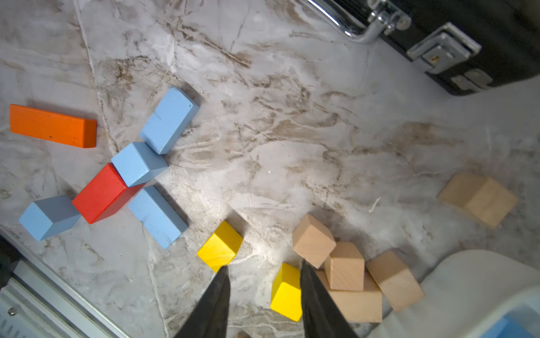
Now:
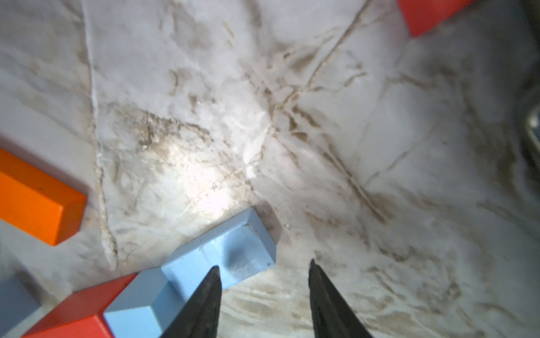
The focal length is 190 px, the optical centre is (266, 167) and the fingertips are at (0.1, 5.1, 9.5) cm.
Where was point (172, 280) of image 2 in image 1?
[146, 140]
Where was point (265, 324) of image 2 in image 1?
[212, 165]
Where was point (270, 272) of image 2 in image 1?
[202, 126]
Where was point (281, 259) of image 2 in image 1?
[205, 114]
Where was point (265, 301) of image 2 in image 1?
[206, 148]
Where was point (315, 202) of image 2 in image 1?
[210, 71]
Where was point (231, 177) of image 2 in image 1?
[164, 76]
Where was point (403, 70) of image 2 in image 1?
out of view
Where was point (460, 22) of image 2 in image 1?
out of view
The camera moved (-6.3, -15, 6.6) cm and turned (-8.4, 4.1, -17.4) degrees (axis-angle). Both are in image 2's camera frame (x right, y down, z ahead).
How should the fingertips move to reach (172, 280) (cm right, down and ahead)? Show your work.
Match in image 1: (146, 140)
Lens distortion: small
With the camera's turn undone = (146, 140) rotated by (8.4, -4.1, 17.4) degrees = (139, 68)
Parallax in y = 68 - 280 = -212 px
Pixels from centre = 68 - 167 = -99 px
Depth = (focal length * move down - pixels from centre * move ahead) / parallax = (190 * (-15) - (-99) * 6.6) / (-212) = (-2850 - (-653.4)) / (-212) = -2196.6 / (-212) = 10.4 cm
Right of the camera ~ -5.2 cm
Down from the camera ~ 5.7 cm
From the fingertips = (right, down, depth) - fingertips = (-5.2, 5.7, 10.4) - (0.1, 5.1, 9.5) = (-5.3, 0.6, 0.9) cm
Between the fingers? no
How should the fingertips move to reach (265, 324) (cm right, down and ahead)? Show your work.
Match in image 1: (212, 165)
Lens distortion: small
With the camera's turn undone = (212, 165) rotated by (8.4, -4.1, 17.4) degrees = (204, 118)
Parallax in y = 118 - 324 = -206 px
Pixels from centre = 118 - 167 = -49 px
Depth = (focal length * move down - pixels from centre * move ahead) / parallax = (190 * (-15) - (-49) * 6.6) / (-206) = (-2850 - (-323.4)) / (-206) = -2526.6 / (-206) = 12.3 cm
Right of the camera ~ -0.1 cm
Down from the camera ~ 9.5 cm
From the fingertips = (right, down, depth) - fingertips = (-0.1, 9.5, 12.3) - (0.1, 5.1, 9.5) = (-0.2, 4.4, 2.8) cm
Between the fingers? no
